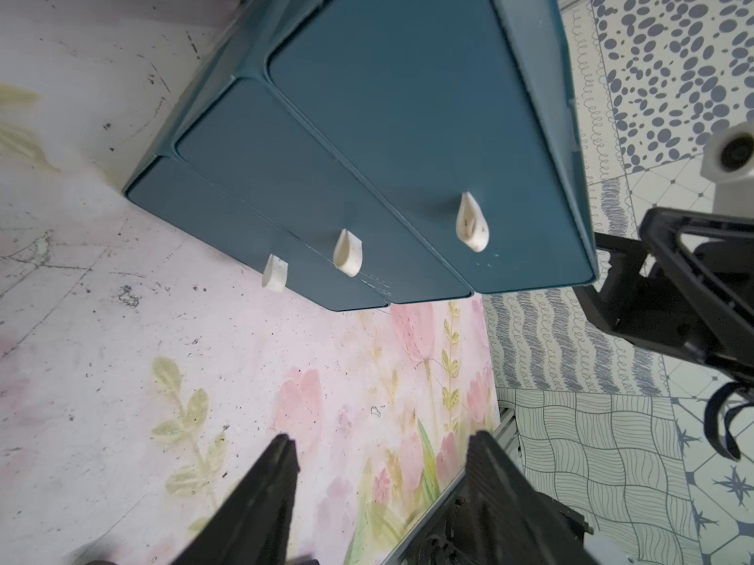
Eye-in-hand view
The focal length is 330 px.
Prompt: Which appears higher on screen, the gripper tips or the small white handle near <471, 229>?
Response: the small white handle near <471, 229>

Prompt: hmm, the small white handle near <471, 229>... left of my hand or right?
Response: right

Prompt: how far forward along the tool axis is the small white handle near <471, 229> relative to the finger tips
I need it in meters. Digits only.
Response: 0.070

